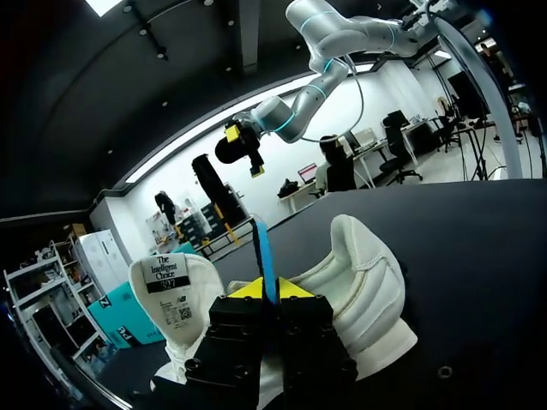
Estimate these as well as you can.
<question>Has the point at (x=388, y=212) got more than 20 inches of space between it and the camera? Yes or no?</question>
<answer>no</answer>
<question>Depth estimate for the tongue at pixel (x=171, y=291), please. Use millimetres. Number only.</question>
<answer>117</answer>
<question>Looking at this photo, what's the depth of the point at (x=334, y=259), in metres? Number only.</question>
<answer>0.140</answer>
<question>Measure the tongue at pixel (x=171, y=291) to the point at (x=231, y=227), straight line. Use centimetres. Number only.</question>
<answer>246.9</answer>
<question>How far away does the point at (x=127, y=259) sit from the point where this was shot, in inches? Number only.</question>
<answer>92.5</answer>
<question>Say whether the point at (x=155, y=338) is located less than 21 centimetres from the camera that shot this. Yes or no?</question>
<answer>no</answer>
